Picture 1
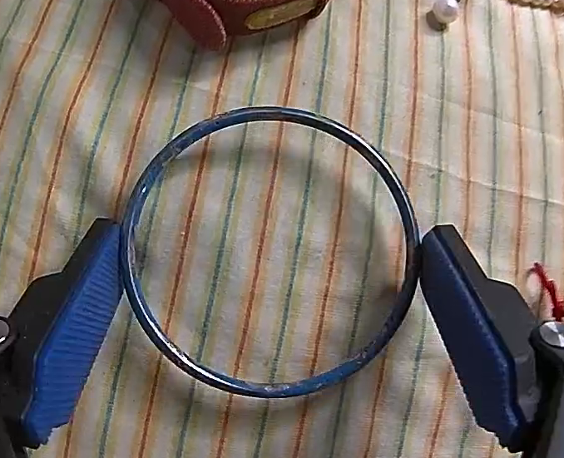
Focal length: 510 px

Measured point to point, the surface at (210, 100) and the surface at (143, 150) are 0.9in apart.
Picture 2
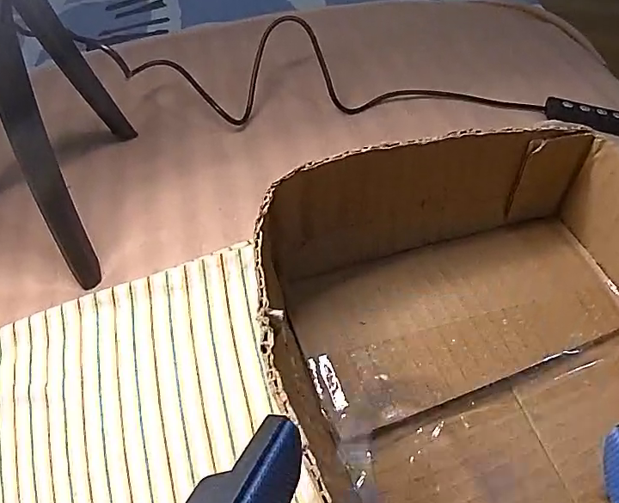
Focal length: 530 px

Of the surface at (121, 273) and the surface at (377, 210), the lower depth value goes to the surface at (377, 210).
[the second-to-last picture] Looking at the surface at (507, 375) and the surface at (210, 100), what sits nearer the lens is the surface at (507, 375).
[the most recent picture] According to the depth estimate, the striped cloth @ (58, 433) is 8.0in from the camera.
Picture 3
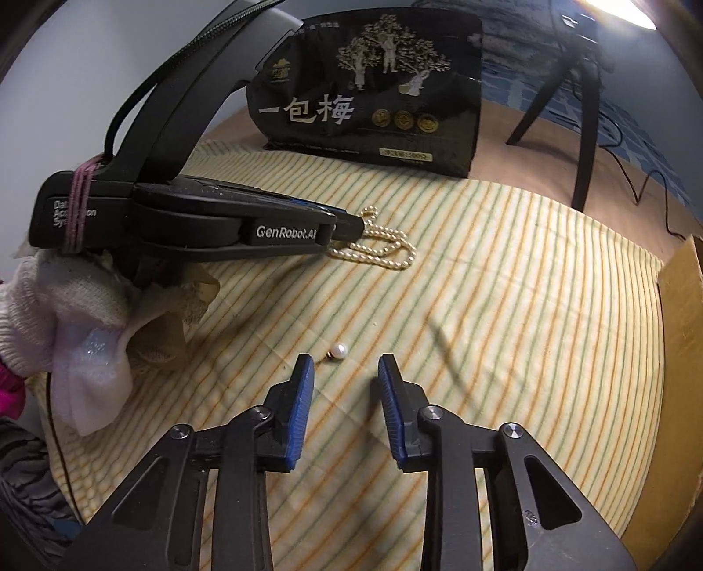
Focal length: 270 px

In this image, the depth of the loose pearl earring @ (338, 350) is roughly 5.4in.
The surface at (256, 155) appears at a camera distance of 10.6in.
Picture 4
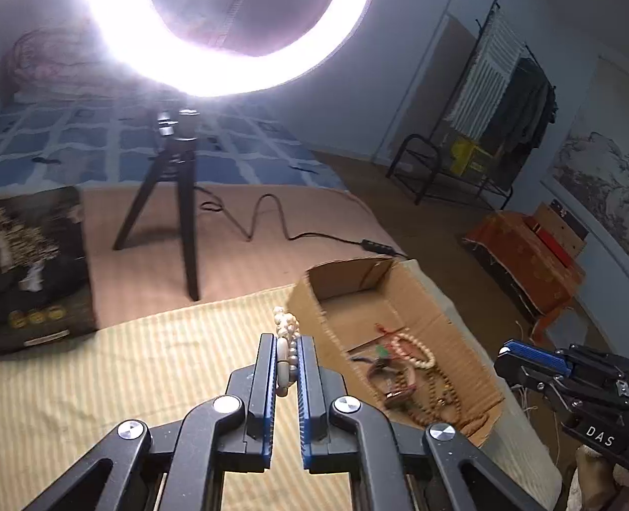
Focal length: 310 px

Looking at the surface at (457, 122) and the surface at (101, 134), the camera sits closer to the surface at (101, 134).
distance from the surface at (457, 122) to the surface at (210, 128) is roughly 64.1in
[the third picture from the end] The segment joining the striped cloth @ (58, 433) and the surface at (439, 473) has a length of 6.4in.
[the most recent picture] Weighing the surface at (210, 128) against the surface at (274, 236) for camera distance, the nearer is the surface at (274, 236).
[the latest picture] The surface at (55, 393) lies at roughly 6.9in from the camera.
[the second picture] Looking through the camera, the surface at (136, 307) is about 9.6in away.
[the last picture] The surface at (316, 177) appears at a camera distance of 29.3in.
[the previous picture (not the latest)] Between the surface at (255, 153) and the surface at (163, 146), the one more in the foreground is the surface at (163, 146).
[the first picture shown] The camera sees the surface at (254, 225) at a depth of 5.1in.
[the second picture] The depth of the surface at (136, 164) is 12.5in.
